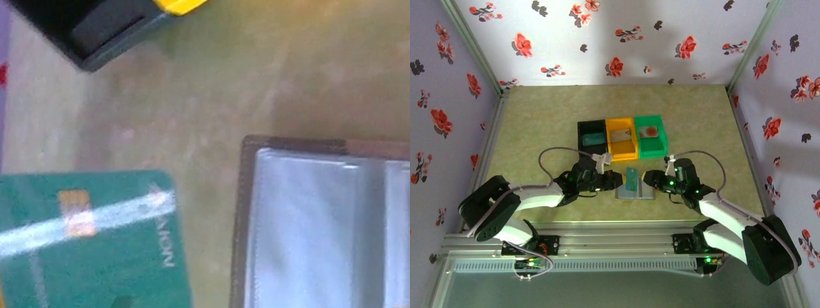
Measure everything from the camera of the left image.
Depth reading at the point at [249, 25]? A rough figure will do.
232 mm

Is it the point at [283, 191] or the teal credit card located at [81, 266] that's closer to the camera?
The teal credit card located at [81, 266]

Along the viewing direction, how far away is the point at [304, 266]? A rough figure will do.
179 mm

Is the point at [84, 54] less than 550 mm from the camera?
Yes

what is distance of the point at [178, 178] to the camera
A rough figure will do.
284 mm

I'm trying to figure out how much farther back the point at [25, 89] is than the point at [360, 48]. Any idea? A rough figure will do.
424 mm

